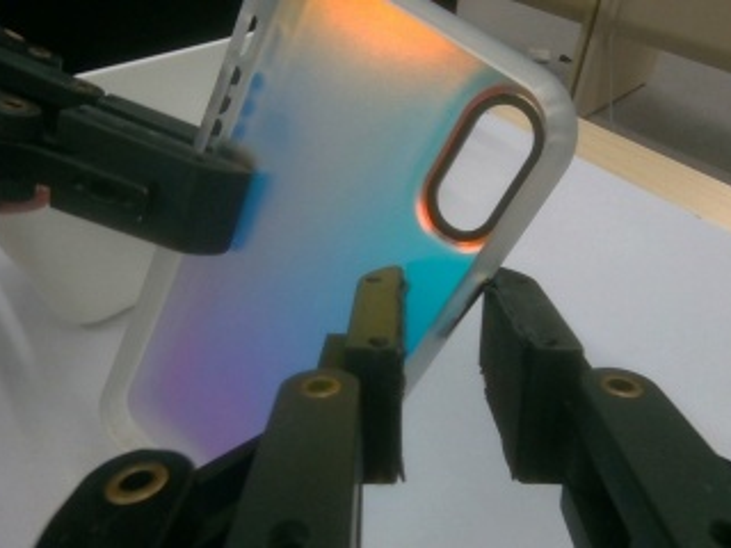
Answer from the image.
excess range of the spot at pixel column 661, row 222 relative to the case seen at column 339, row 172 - 22.3 centimeters.
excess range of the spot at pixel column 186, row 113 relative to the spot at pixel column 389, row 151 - 23.2 centimeters.
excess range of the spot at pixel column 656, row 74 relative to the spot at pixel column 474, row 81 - 188.0 centimeters.
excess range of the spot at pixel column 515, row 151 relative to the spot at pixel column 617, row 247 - 8.1 centimeters.
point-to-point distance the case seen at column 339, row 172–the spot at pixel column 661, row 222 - 31.0 centimeters.
